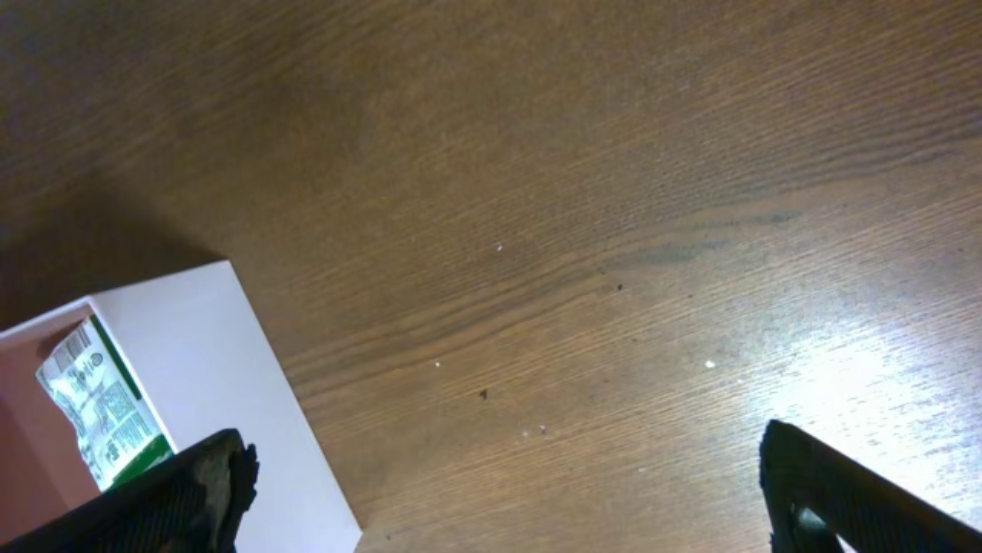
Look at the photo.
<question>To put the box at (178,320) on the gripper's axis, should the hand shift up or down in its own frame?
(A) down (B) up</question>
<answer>A</answer>
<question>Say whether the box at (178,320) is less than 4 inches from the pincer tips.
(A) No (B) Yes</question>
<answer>A</answer>
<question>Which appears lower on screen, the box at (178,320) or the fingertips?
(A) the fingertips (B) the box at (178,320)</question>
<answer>A</answer>
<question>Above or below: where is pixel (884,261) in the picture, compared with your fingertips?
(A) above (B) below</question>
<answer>A</answer>
